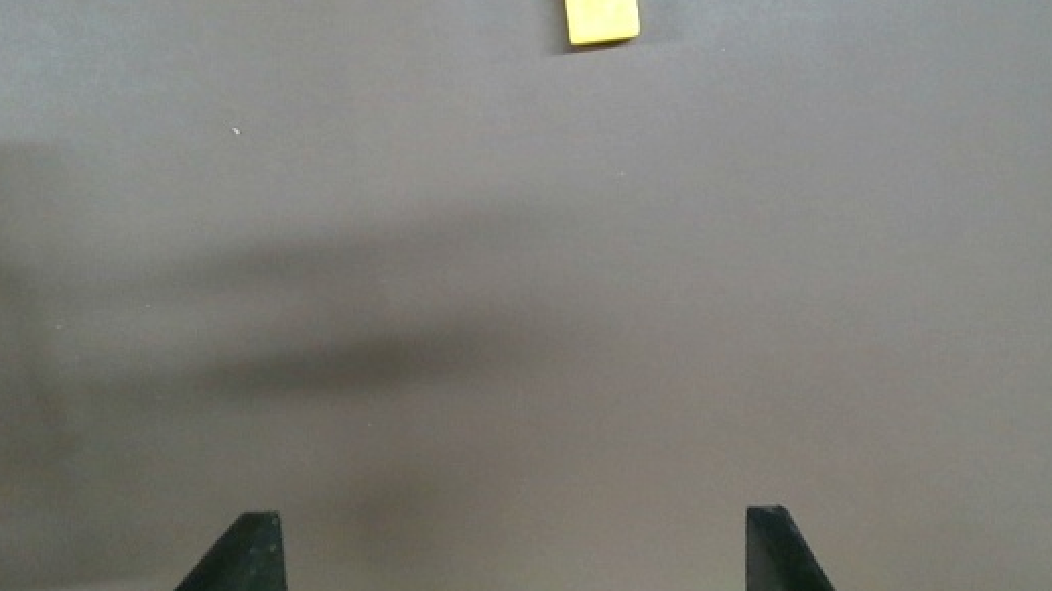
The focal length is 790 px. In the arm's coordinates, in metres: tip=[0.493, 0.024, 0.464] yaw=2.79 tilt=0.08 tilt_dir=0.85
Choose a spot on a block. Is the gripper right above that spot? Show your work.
Block: pixel (602, 7)
Spot straight below the gripper: (564, 198)
Gap right in the picture ≈ 0.029 m
Gap up in the picture ≈ 0.143 m
Picture right, in the arm's axes = (cos(yaw), sin(yaw)) = (cos(2.79), sin(2.79)) = (-0.939, 0.344)
Picture up, in the arm's axes = (-sin(yaw), cos(yaw)) = (-0.344, -0.939)
Move = gap right × picture right + gap up × picture up = 0.029 × (-0.939, 0.344) + 0.143 × (-0.344, -0.939) = (-0.076, -0.124) m
Target = tip + move = (0.493, 0.024) + (-0.076, -0.124) = (0.417, -0.100) m
Length of the move = √((-0.076)² + (-0.124)²) = 0.145 m
Lined up (within 0.02 m)? 0.145 ≥ 0.02, so no
